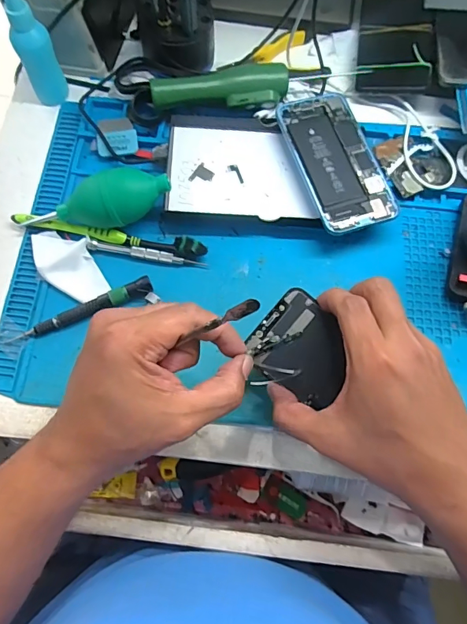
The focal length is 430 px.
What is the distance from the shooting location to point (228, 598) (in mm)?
308

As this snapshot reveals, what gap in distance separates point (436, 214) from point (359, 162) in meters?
0.098

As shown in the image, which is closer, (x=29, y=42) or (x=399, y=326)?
(x=399, y=326)

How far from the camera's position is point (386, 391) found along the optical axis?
0.857ft

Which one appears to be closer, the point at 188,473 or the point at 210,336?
the point at 210,336

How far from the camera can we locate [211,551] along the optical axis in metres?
0.353

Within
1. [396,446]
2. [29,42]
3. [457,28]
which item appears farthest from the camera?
[457,28]

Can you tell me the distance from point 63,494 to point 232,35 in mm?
645

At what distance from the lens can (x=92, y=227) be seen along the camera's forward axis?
0.405 meters

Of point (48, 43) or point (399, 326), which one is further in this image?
point (48, 43)

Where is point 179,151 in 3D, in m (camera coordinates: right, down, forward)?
(-0.054, -0.160, 0.430)

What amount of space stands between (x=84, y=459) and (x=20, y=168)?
320mm

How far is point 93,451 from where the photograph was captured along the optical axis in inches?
10.09

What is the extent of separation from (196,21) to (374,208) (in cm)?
25.3

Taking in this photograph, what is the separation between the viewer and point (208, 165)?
0.429m

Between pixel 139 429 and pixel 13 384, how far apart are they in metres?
0.172

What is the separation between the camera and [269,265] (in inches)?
16.10

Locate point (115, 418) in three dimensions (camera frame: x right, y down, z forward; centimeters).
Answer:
(-6.8, 6.1, 24.7)

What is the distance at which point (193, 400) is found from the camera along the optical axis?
0.854ft

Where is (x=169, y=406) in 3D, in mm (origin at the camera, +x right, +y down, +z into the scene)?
(-38, 56, 255)

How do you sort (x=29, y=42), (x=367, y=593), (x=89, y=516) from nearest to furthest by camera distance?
(x=89, y=516) → (x=29, y=42) → (x=367, y=593)

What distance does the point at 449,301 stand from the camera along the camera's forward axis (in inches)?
15.82

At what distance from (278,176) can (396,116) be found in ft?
0.549
